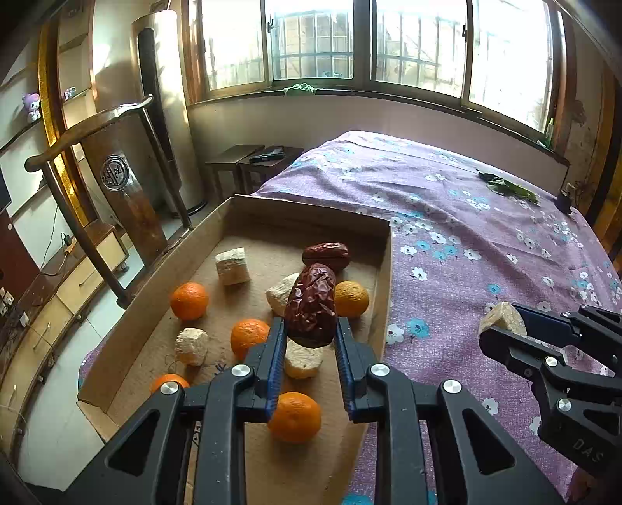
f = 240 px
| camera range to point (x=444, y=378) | 16.6 cm |
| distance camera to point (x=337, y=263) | 23.9 cm |
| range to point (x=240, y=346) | 16.0 cm |
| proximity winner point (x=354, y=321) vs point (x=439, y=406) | point (x=439, y=406) |
